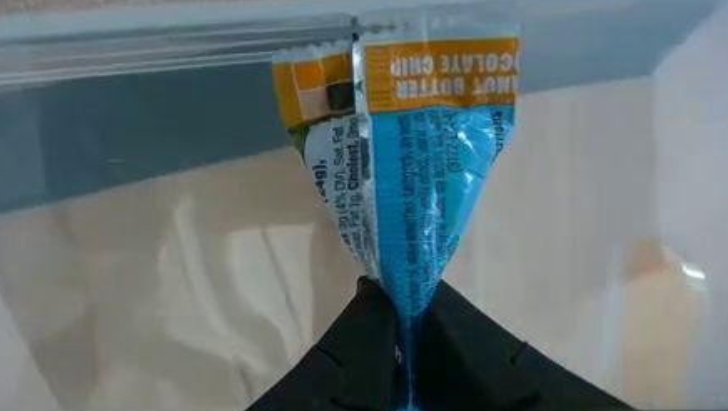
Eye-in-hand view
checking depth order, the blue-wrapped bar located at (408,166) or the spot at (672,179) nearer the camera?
blue-wrapped bar located at (408,166)
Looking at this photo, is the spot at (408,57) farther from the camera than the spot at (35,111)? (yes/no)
no
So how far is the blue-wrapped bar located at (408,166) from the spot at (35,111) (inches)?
3.4
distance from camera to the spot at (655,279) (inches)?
6.7
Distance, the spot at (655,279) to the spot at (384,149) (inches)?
4.9
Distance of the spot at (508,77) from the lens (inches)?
3.5
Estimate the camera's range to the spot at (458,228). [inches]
3.6
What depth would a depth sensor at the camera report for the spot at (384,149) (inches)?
3.4
